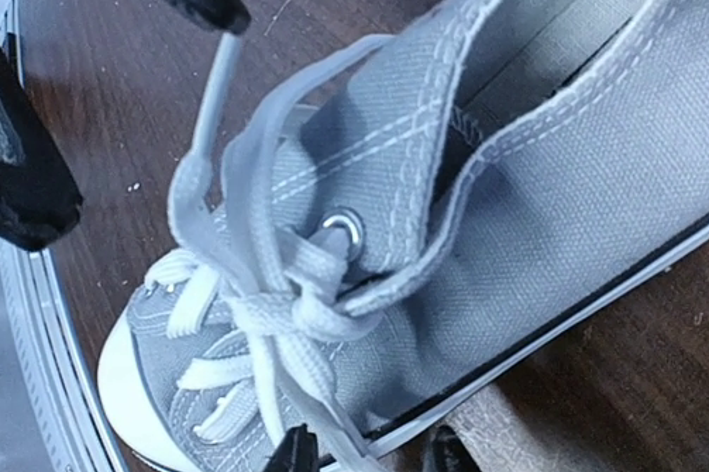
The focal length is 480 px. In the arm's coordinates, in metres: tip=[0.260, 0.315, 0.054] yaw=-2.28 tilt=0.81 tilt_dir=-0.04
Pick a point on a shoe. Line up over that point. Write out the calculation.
Shoe: at (522, 152)
Going straight down, the gripper lands at: (405, 429)
Offset right in the image ≈ 0.034 m
Offset up in the image ≈ 0.060 m
Image right, in the arm's axes = (cos(yaw), sin(yaw)) = (cos(-2.28), sin(-2.28)) = (-0.651, -0.759)
Image up, in the arm's axes = (-sin(yaw), cos(yaw)) = (0.759, -0.651)
Move = offset right * image right + offset up * image up = 0.034 * (-0.651, -0.759) + 0.060 * (0.759, -0.651) = (0.023, -0.065) m
Goal = tip + move = (0.260, 0.315) + (0.023, -0.065) = (0.283, 0.250) m
Length of the move = sqrt(0.023^2 + (-0.065)^2) = 0.069 m
Lined up before the move (within 0.02 m)? 0.069 >= 0.02, so no
